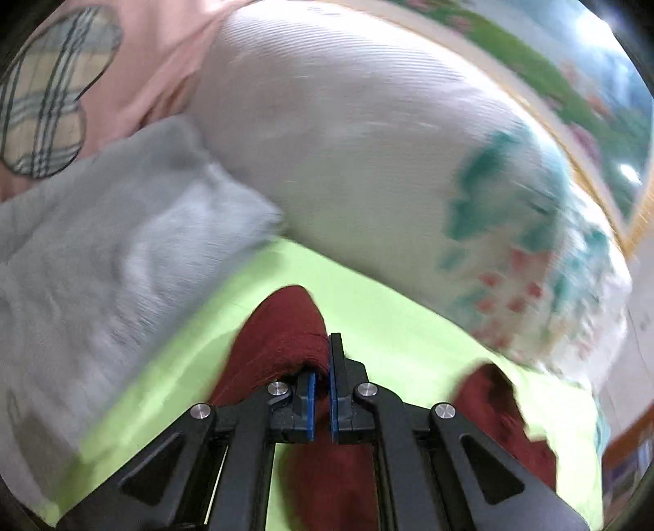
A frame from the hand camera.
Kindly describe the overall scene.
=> A black two-jawed gripper grasps a dark red cloth over a lime-green fabric surface. A grey plush item lies to the left, and a whitish cushion-like item with teal and red floral patterning lies behind the cloth. Pink fabric bearing a plaid patch and a shiny, colourful item with a gold-coloured edge appear in the upper corners.
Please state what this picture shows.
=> The picture shows a black robotic gripper holding a dark red cloth above a bright lime-green fabric surface, with cushions and other soft fabrics around it.
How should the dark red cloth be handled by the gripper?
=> It should be kept pinched firmly at the gathered fold and lifted slowly so that it does not drag the neighbouring fabrics.
Pixel (258, 272) to the sheet at (388, 319), how far? (in m) Tell me briefly.
=> Best guess: 0.180 m.
